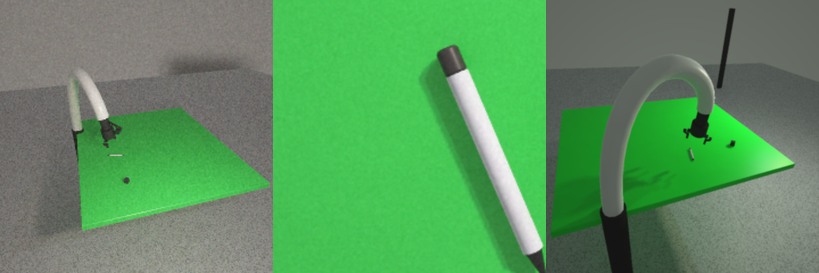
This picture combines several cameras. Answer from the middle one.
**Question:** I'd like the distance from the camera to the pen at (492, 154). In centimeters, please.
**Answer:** Its depth is about 18.8 centimeters.

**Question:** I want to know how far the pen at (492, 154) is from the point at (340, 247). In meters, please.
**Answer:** Best guess: 0.089 meters.

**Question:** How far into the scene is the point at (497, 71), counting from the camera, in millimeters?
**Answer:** About 191 millimeters from the camera.

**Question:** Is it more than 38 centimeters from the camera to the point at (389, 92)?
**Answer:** no

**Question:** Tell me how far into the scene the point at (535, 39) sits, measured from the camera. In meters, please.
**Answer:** The depth is 0.184 meters.

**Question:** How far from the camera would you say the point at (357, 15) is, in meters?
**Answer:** I'd say 0.206 meters.

